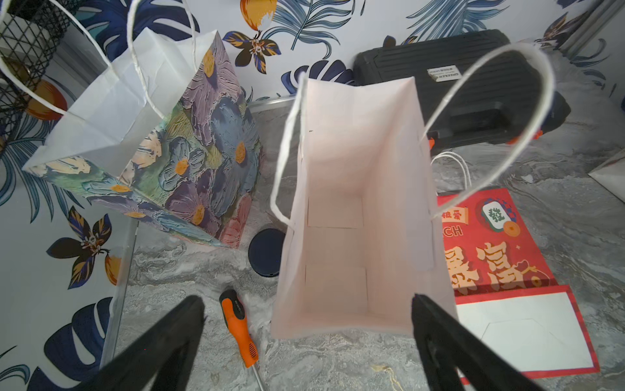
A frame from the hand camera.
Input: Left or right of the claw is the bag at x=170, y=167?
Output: Left.
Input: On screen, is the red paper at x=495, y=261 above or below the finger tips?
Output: Above.
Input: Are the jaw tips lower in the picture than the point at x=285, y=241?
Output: Yes.
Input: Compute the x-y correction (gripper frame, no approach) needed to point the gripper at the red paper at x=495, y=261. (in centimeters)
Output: 32.3 cm to the right, 19.1 cm down.
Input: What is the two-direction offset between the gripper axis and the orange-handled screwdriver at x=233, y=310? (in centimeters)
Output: 11.9 cm to the left, 23.6 cm down.
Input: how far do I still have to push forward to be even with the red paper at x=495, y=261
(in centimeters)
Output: Around 21.7 cm.
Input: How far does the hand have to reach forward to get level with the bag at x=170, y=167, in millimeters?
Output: Around 149 mm.
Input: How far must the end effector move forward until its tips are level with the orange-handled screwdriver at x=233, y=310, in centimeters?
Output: Around 16.5 cm.
